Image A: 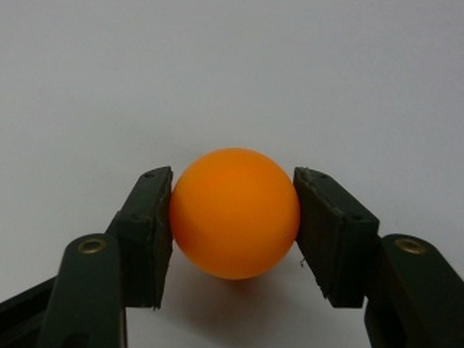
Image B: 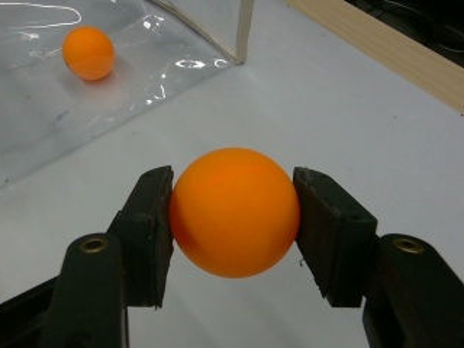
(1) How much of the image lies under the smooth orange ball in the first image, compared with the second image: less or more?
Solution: less
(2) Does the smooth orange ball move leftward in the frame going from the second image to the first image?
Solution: no
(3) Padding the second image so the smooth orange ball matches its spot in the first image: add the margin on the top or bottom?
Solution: top
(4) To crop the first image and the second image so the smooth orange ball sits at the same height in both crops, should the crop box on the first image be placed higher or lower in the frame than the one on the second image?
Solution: lower
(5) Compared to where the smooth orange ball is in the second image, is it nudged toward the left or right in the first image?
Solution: right
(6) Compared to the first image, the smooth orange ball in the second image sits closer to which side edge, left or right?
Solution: left
